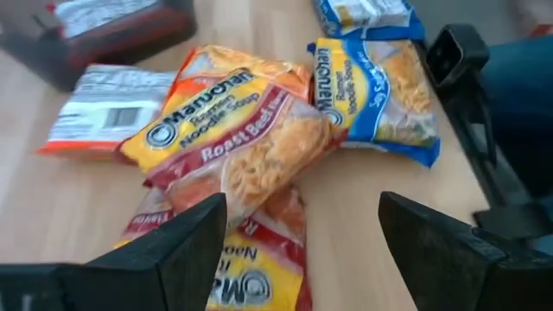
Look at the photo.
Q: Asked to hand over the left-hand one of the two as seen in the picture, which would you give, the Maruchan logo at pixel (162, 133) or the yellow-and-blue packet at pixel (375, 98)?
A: The Maruchan logo.
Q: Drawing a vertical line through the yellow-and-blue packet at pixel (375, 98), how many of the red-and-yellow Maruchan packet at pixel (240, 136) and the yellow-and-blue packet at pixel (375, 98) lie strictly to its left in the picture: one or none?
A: One.
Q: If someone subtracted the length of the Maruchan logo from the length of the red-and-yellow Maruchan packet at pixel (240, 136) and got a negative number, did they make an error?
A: Yes.
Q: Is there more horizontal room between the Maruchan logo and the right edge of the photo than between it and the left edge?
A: Yes.
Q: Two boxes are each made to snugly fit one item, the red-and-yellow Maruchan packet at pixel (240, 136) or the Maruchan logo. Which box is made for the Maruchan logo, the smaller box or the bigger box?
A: The smaller box.
